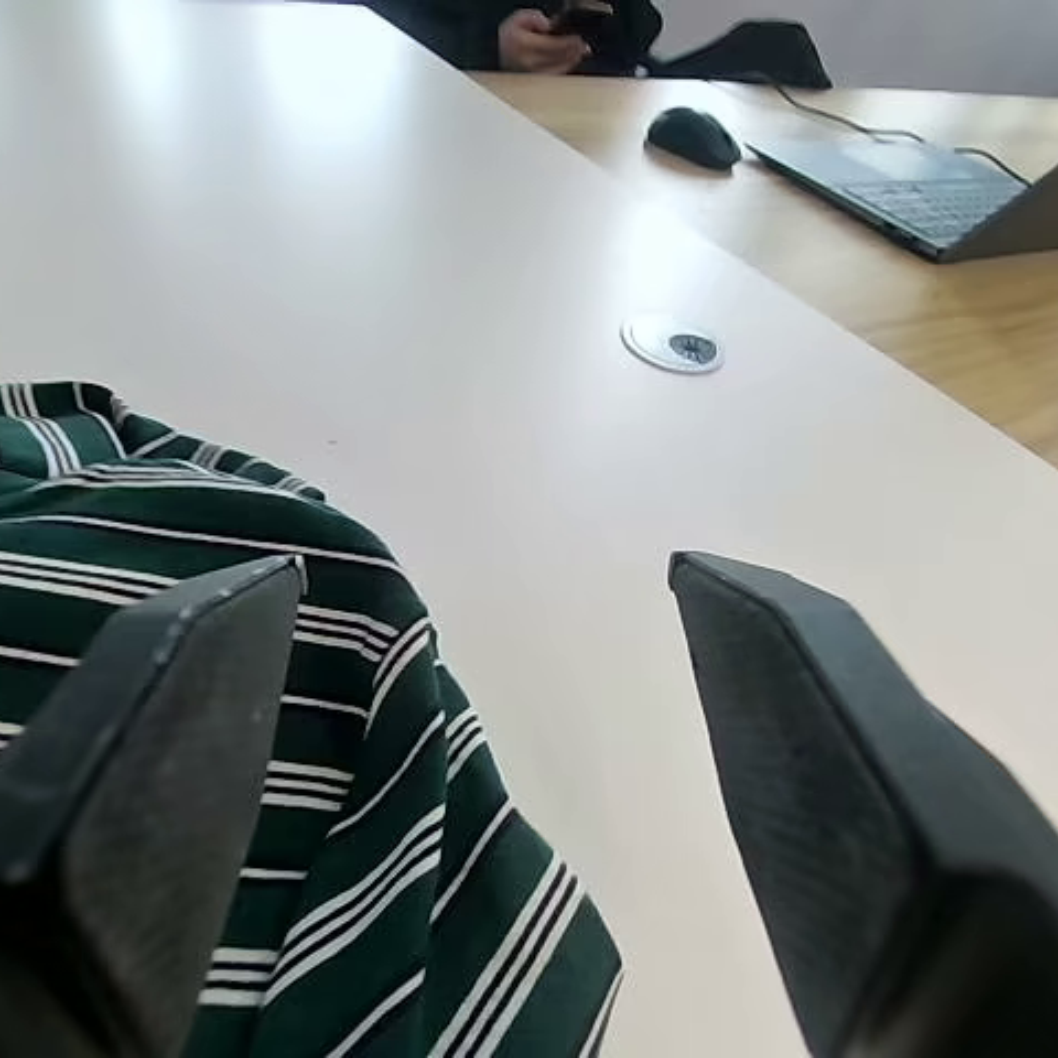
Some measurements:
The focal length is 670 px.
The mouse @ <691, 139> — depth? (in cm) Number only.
61.1
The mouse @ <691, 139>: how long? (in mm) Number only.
88
